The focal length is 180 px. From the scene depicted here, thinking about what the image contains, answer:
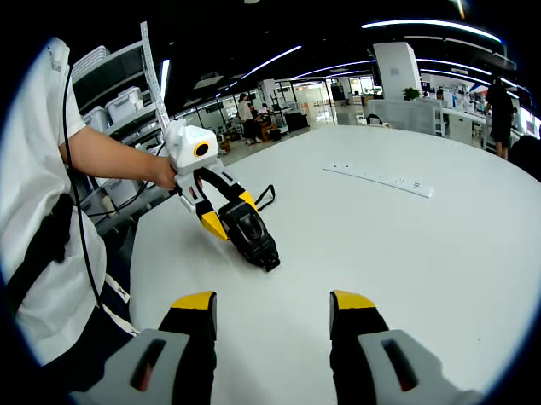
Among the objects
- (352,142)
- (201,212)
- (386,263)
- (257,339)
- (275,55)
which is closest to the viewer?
(257,339)

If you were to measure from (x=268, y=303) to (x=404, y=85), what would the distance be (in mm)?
5189

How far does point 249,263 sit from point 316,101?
20.226 ft

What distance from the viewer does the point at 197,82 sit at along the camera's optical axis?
407.9cm

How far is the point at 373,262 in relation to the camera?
197 millimetres

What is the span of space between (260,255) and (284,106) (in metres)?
5.755

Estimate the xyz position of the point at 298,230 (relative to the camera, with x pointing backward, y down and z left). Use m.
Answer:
(-0.295, 0.047, -0.046)

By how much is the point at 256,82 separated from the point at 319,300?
648.7 cm

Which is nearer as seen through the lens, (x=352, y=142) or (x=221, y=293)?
(x=221, y=293)

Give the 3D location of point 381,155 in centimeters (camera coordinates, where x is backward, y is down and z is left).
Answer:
(-46.1, -14.6, -33.4)

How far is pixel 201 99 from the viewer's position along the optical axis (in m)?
4.891

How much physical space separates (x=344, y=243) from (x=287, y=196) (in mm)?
190

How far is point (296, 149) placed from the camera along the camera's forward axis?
70.5 cm

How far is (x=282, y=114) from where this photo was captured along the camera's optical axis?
477.8 centimetres

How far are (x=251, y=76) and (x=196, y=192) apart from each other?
6294mm

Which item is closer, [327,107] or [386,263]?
[386,263]

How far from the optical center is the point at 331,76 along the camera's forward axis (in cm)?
472.8

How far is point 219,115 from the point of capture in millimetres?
5309

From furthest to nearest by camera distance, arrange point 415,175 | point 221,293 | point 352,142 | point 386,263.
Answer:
point 352,142 → point 415,175 → point 221,293 → point 386,263

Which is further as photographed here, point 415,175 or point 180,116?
point 180,116

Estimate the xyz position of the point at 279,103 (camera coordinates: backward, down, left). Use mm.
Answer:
(-5110, -3144, -267)

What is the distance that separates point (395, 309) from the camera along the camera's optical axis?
133 millimetres

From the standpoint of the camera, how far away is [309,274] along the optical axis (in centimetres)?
21.5
